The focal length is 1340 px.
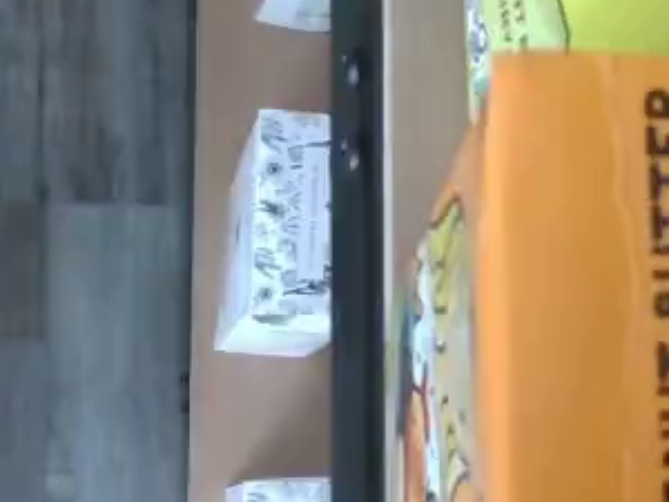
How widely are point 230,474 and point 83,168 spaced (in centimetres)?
25.6

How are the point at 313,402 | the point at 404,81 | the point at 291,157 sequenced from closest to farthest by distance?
the point at 404,81, the point at 291,157, the point at 313,402

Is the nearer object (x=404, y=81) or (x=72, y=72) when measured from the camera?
(x=404, y=81)

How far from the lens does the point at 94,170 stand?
3.280ft

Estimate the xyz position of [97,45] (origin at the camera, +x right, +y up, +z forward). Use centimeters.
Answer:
(-17.5, 15.2, 101.7)

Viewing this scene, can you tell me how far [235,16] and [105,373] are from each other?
27.0 centimetres

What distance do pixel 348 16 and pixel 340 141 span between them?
3.0cm

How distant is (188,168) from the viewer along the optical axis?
1012 millimetres

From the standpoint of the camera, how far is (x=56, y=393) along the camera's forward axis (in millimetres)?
964

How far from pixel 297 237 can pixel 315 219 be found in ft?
0.047

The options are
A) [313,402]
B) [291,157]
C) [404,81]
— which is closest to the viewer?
[404,81]

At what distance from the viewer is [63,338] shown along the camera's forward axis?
973 mm

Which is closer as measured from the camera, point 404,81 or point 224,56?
point 404,81

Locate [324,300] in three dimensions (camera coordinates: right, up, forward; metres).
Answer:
(-0.006, -0.027, 0.739)

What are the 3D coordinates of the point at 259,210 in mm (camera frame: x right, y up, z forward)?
(-41, 22, 749)

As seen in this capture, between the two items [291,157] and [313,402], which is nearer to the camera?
[291,157]

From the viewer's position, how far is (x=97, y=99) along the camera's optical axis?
3.313 feet

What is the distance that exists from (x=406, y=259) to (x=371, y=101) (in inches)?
1.72

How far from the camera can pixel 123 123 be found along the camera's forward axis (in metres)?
1.010

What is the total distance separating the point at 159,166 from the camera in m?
1.009

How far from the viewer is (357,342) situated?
31.7cm

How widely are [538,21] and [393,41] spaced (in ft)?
0.169

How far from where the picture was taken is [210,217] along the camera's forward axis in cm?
93.7
